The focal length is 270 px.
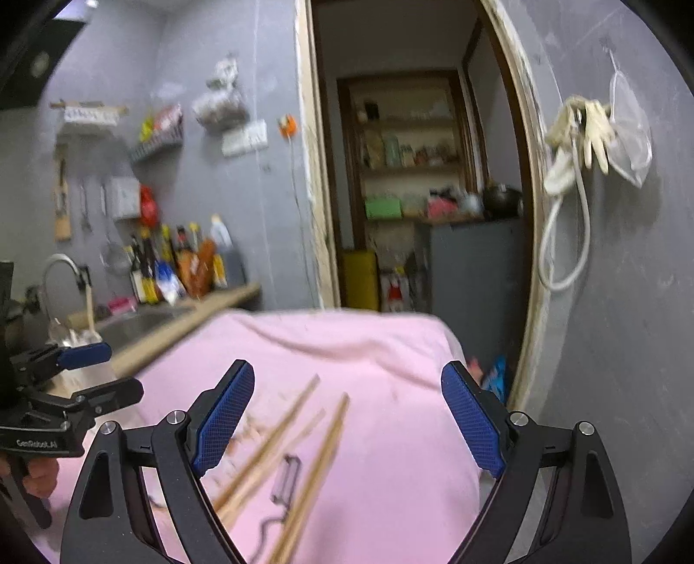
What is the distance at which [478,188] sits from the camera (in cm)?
165.8

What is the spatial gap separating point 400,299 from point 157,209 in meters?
1.497

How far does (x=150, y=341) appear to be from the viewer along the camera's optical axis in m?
0.481

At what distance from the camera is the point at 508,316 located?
1.095 meters

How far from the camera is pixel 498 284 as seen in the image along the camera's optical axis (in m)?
1.069

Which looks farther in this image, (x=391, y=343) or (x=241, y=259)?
(x=241, y=259)

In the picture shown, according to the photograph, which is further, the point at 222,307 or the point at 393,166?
the point at 393,166

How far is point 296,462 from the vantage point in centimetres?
20.5

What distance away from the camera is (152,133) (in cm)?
71.2

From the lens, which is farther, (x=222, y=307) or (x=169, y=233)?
(x=169, y=233)

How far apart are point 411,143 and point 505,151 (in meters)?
0.876

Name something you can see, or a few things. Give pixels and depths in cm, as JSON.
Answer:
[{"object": "small metal peeler", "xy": [283, 477], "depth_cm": 19.0}]

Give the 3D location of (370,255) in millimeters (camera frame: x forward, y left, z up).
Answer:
(1795, -174, 233)

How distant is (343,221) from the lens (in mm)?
1962

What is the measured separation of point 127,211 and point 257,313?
0.663 metres

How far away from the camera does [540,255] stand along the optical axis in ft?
1.819

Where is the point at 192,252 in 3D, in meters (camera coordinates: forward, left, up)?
(0.880, 0.569, 0.140)

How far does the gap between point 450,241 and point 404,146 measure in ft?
3.919
